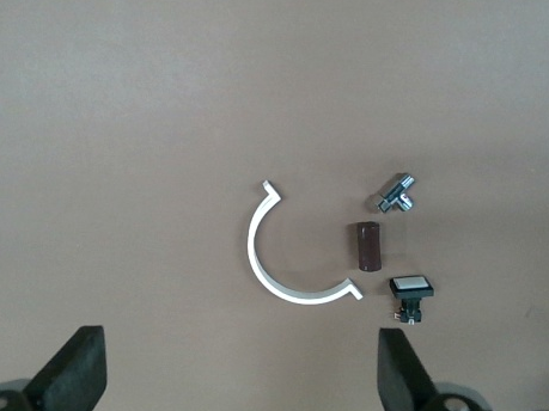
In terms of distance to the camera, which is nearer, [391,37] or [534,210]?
[391,37]

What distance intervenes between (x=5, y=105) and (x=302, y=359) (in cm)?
52.2

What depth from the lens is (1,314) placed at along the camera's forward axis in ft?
2.110

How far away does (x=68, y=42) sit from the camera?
0.567 meters

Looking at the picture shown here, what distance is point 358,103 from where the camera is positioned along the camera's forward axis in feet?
1.936

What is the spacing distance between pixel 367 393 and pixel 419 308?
5.92 inches

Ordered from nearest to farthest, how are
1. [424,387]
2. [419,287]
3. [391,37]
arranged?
[424,387] → [391,37] → [419,287]

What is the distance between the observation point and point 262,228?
0.623 m

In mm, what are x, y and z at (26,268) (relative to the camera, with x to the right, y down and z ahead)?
(-337, 85, 629)

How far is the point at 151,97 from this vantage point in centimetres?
58.4

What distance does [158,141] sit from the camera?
23.46 inches

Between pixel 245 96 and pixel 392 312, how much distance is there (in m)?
0.356

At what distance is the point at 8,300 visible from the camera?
63.9 cm

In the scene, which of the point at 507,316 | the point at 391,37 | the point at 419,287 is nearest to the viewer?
the point at 391,37

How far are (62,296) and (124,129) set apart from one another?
248 millimetres

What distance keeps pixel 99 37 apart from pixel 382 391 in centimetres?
55.8

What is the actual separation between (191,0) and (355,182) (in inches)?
12.23

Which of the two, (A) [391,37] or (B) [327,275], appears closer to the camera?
(A) [391,37]

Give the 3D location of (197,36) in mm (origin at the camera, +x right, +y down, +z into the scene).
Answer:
(-96, -212, 569)

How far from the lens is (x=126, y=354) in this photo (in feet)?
2.159

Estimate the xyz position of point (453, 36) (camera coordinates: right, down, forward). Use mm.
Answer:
(227, -214, 574)

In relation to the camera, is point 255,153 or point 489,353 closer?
point 255,153

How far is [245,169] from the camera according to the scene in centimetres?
60.5
